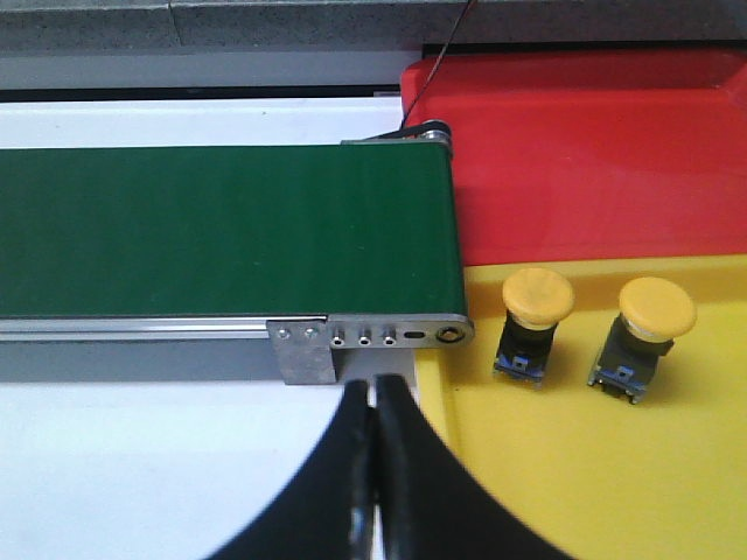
Roughly how far is the red tray at (595, 154) from the yellow-capped button at (657, 309) in the actual scene? Reply in plain English. -> The straight-line distance between the red tray at (595, 154) and the yellow-capped button at (657, 309) is 234 mm.
